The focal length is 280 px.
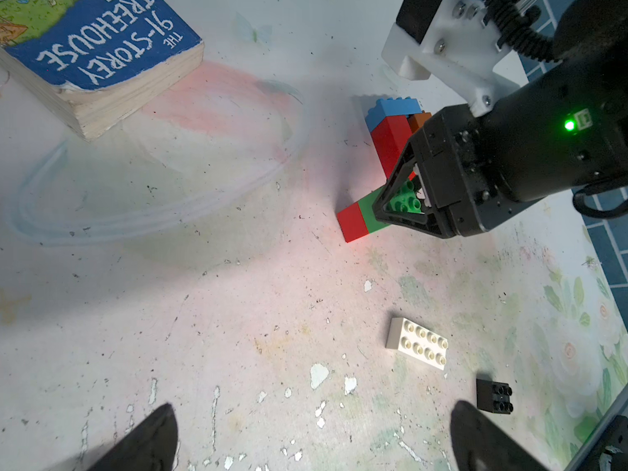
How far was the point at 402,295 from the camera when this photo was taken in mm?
313

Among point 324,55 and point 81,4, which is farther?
point 324,55

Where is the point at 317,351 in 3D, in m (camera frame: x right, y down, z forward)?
(0.003, 0.102, 0.257)

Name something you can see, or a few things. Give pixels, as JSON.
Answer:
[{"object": "brown brick", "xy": [419, 120]}]

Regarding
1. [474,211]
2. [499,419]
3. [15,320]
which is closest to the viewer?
[474,211]

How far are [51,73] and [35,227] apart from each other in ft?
0.319

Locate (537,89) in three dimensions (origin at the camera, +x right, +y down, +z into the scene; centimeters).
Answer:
(10.8, -6.6, 13.9)

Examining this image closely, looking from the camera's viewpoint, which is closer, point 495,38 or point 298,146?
point 495,38

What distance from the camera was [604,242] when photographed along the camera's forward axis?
0.583m

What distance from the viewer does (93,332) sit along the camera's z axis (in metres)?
0.194

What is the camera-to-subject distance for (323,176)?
1.009 ft

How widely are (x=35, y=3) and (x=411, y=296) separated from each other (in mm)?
394

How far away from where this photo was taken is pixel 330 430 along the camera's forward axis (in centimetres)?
24.4

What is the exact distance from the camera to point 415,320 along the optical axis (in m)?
0.312

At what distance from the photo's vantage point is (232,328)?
23.2cm

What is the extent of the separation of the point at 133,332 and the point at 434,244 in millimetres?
328

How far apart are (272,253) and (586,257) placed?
60.9 centimetres

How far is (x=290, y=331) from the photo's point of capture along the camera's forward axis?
9.86 inches
